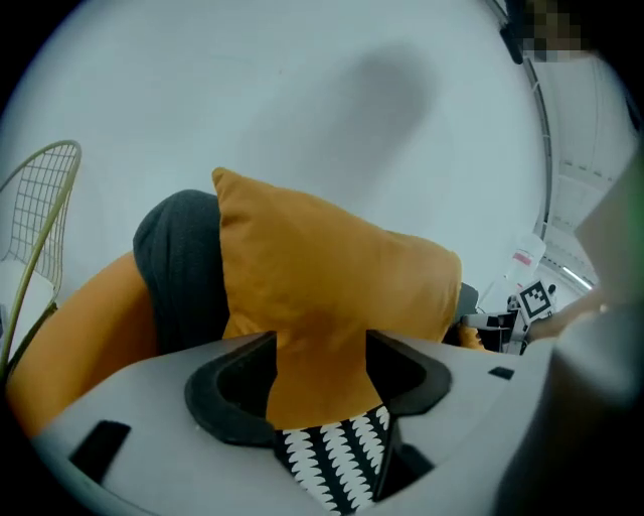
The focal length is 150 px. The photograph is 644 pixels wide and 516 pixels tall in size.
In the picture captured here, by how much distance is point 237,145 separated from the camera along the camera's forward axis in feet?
0.80

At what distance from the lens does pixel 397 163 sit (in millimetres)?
328

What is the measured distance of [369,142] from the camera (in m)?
0.29

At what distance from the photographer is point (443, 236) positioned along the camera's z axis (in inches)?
18.44

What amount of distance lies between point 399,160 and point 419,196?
118 millimetres

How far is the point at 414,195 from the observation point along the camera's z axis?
37.3 cm

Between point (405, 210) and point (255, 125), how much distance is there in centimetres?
42.4

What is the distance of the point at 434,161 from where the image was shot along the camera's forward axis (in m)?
0.34

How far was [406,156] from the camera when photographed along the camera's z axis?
12.65 inches

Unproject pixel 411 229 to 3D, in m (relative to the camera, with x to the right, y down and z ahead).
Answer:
(0.271, -0.080, 0.425)

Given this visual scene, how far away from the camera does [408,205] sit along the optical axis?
1.264ft

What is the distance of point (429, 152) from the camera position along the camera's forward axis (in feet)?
1.06

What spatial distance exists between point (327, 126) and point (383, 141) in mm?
140

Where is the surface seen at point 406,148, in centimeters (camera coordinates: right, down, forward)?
(21.3, -27.3, 31.2)

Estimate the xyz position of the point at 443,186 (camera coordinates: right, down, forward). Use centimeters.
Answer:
(37.6, -21.4, 37.7)
